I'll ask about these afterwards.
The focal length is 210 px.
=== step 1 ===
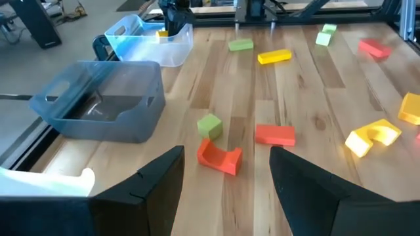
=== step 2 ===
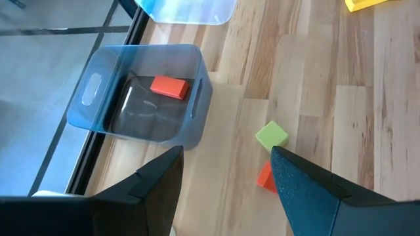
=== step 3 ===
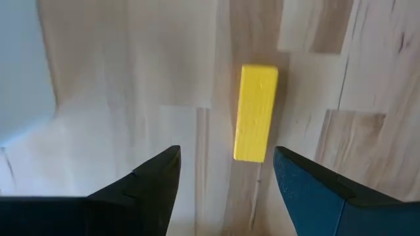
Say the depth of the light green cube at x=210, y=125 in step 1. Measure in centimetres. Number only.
34.4
